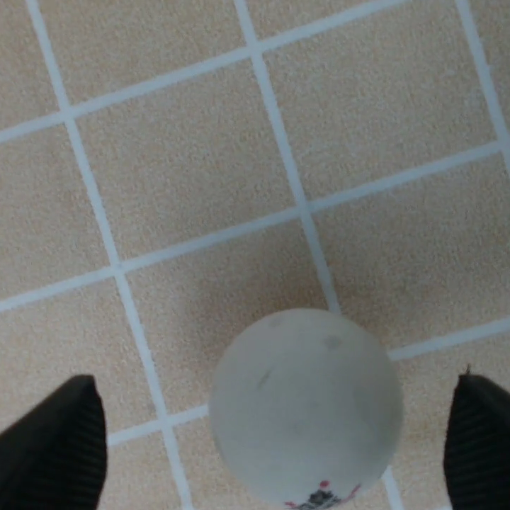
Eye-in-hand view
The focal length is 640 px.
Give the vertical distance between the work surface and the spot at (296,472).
3.7 centimeters
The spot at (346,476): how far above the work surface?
3.6 centimeters
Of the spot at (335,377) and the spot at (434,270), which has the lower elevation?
the spot at (434,270)
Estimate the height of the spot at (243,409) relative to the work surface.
3.4 centimeters
